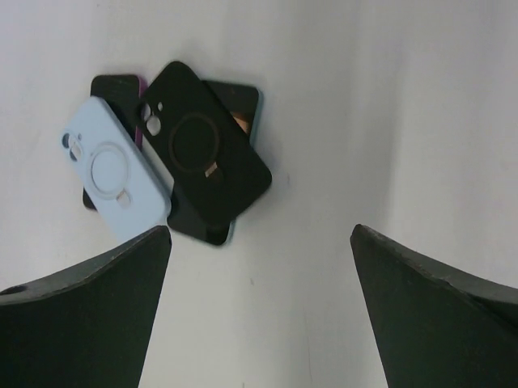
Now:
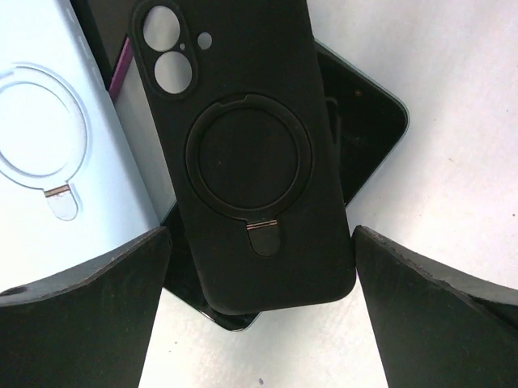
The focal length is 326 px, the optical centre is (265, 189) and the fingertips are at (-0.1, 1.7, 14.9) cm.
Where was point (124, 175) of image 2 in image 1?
[148, 177]
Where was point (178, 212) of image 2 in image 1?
[176, 185]
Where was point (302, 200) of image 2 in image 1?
[223, 145]
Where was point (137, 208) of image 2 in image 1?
[157, 192]
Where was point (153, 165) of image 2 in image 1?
[161, 167]
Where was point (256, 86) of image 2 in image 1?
[184, 112]
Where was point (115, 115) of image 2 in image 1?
[139, 152]
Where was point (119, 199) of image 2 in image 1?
[147, 187]
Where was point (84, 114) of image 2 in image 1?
[126, 155]
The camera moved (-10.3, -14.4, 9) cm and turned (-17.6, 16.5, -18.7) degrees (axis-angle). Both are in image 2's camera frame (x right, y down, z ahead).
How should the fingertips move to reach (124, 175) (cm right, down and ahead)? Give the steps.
Same point in image 1: (148, 177)
Lens distortion: small
With the camera's turn undone = (148, 177) rotated by (17.6, -16.5, 18.7) degrees = (42, -5)
Shift in y = -5 - 175 = -180 px
Pixels from centre = -5 - 189 = -194 px
Depth = (focal length · move down - pixels from centre · move ahead) / shift = (326 · (-14.4) - (-194) · 9) / (-180) = (-4694.4 - (-1746)) / (-180) = -2948.4 / (-180) = 16.4 cm
Right of the camera ≈ -7.2 cm
Down from the camera ≈ -0.7 cm
From the fingertips = (right, down, depth) - fingertips = (-7.2, -0.7, 16.4) - (-0.1, 1.7, 14.9) = (-7.1, -2.4, 1.5) cm
Would closing now pinch that exact spot? no
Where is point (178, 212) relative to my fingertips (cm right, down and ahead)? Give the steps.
Same point in image 1: (176, 185)
Lens distortion: small
With the camera's turn undone = (176, 185) rotated by (17.6, -16.5, 18.7) degrees = (79, 21)
Shift in y = 21 - 212 = -191 px
Pixels from centre = 21 - 189 = -168 px
Depth = (focal length · move down - pixels from centre · move ahead) / shift = (326 · (-14.4) - (-168) · 9) / (-191) = (-4694.4 - (-1512)) / (-191) = -3182.4 / (-191) = 16.7 cm
Right of the camera = (x - centre x) · depth / focal length = (178 - 265) · 16.7 / 326 = -4.5 cm
Down from the camera = (y - centre y) · depth / focal length = (212 - 189) · 16.7 / 326 = 1.2 cm
From the fingertips = (right, down, depth) - fingertips = (-4.5, 1.2, 16.7) - (-0.1, 1.7, 14.9) = (-4.4, -0.5, 1.8) cm
Would closing now pinch that exact spot? maybe
